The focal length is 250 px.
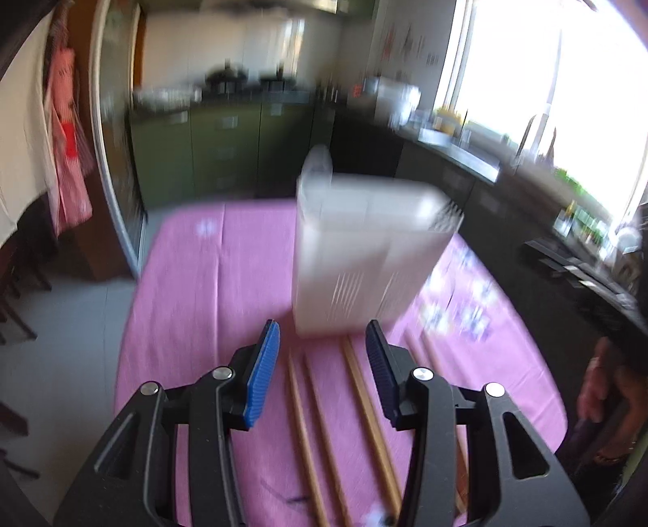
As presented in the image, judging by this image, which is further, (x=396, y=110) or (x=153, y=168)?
(x=153, y=168)

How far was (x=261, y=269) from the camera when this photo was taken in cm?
34.4

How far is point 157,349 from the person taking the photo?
0.227 metres

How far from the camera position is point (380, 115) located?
1.220 metres

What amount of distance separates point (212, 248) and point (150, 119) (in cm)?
139.8

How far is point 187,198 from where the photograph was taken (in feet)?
5.119

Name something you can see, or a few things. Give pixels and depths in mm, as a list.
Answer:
- white utensil holder (361, 260): 197 mm
- pink-clothed bench (211, 284): 310 mm

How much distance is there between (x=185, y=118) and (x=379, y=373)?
1.682m

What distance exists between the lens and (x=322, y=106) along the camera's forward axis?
1.442 metres

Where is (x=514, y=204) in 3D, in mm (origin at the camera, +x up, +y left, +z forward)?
(210, -657, 644)

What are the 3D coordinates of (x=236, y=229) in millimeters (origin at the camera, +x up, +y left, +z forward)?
(62, 145, 403)

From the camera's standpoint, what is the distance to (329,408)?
8.58 inches

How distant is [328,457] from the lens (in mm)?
180

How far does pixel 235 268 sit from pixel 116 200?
3.468 feet

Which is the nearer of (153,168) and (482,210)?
(482,210)

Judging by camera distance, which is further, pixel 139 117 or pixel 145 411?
pixel 139 117

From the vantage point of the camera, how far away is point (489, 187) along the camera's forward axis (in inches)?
28.13

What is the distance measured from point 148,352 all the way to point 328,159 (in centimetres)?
156.4
